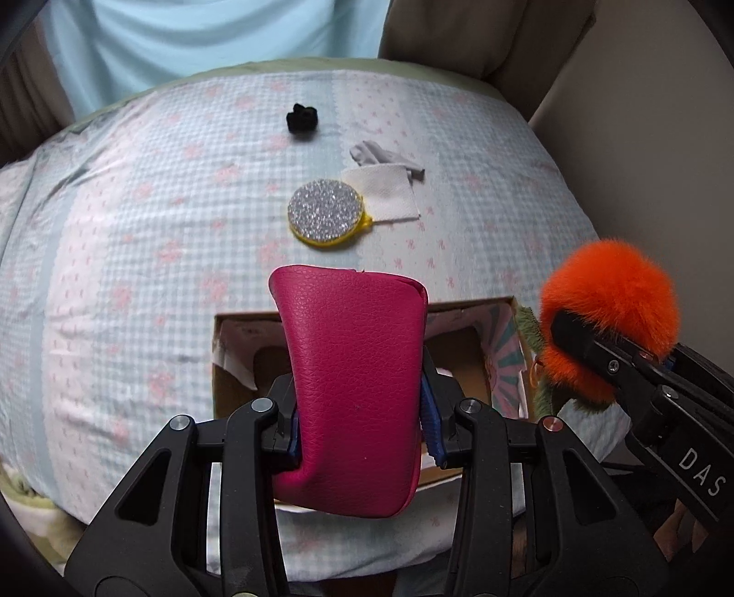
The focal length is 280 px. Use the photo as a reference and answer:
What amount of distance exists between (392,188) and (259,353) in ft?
1.027

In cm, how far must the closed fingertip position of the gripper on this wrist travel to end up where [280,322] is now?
14.3

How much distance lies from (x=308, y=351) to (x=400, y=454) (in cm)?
4.3

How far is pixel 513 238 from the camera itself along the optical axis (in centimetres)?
43.9

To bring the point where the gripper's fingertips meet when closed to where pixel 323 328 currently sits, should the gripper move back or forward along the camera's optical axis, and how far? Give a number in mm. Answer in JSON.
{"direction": "back", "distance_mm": 46}

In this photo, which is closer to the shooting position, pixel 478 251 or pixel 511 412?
pixel 511 412

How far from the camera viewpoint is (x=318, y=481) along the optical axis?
65 mm

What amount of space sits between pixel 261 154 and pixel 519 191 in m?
0.496

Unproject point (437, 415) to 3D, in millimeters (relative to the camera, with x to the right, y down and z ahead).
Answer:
(20, 37, 70)

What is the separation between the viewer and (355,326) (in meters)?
0.087

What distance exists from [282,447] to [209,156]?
510mm

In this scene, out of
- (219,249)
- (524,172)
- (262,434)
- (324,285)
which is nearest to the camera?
(262,434)

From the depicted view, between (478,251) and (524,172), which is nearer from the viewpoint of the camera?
(478,251)

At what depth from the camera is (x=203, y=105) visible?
46.1cm

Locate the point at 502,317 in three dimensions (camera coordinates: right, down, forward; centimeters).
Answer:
(15.1, 3.9, 29.0)

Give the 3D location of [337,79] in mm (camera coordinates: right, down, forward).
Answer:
(-68, -468, 529)

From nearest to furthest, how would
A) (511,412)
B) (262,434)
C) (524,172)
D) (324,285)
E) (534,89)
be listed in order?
(262,434), (324,285), (511,412), (524,172), (534,89)

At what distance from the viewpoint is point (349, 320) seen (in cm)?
8.7

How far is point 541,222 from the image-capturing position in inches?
18.45

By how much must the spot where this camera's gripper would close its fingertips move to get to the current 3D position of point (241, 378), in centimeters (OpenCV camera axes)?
(-12.5, 6.1, 12.3)

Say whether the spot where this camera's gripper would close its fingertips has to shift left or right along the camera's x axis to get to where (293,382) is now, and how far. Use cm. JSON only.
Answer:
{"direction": "left", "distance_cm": 2.4}

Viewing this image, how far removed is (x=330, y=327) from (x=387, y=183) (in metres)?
0.393

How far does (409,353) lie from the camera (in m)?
0.088

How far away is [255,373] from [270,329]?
75mm

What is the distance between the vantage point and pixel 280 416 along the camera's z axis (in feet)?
0.238

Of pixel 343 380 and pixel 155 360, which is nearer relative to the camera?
pixel 343 380

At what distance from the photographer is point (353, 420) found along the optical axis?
2.89 inches
